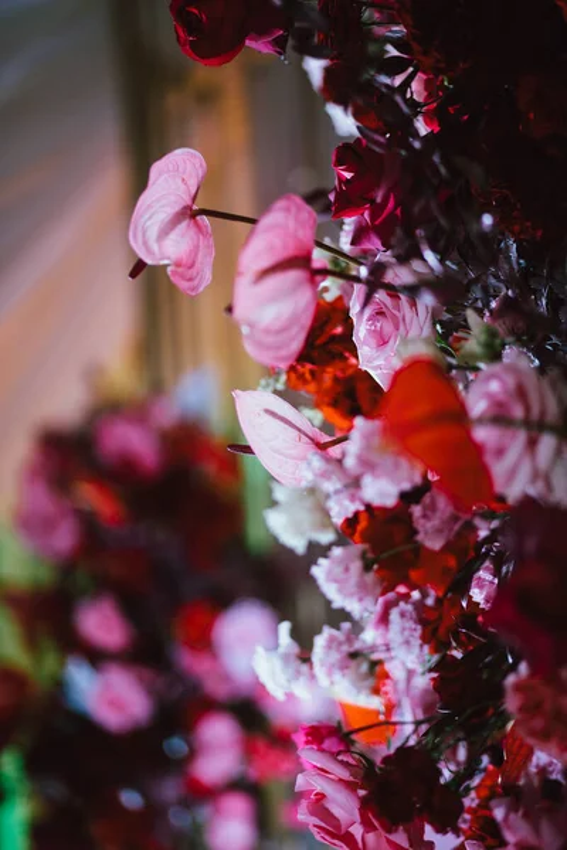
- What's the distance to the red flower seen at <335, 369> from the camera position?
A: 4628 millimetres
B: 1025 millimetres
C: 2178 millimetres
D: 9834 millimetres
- B
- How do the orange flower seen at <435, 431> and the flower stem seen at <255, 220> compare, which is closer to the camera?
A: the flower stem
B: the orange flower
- B
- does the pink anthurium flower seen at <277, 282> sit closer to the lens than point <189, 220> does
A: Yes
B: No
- A
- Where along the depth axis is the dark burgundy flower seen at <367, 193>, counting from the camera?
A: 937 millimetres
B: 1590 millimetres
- A
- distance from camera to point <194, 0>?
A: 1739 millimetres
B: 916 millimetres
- B
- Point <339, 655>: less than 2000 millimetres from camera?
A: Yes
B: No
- A
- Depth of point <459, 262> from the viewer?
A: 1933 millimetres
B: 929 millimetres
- B
